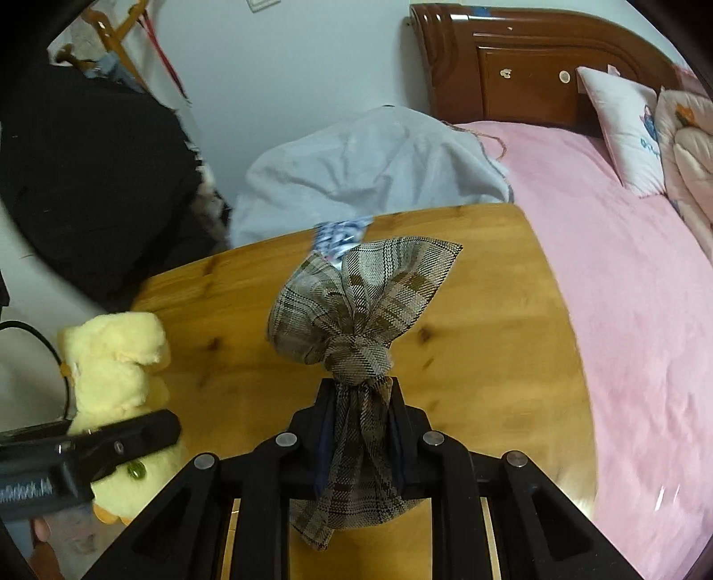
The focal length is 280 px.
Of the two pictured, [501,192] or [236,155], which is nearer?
[501,192]

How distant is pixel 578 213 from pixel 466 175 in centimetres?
22.6

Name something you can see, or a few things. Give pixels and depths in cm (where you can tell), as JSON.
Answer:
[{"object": "dark wooden headboard", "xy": [534, 67]}, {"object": "pink cover", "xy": [624, 267]}, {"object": "plaid bow", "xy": [356, 304], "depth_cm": 10.9}, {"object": "round-cornered wooden table", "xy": [490, 312], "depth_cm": 22.3}, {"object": "pale grey cloth", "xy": [369, 164], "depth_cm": 47.1}]

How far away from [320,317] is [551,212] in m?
0.477

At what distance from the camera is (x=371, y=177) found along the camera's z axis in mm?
472

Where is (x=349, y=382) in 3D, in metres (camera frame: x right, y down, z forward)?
(-0.004, 0.026, 0.105)

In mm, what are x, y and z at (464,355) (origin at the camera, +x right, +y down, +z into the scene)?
(85, 32, 213)

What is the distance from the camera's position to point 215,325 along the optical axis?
12.06 inches

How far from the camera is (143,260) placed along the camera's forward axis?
409 millimetres

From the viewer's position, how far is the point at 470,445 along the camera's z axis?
0.177 metres

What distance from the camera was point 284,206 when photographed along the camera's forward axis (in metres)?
0.511

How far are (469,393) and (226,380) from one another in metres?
0.234

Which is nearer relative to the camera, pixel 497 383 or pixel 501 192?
pixel 497 383

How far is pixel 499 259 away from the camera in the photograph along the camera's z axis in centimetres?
24.6

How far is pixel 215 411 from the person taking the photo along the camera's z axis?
24.8cm

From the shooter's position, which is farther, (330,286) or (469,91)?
(469,91)

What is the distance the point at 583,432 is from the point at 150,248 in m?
0.662

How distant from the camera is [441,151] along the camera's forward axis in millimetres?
410
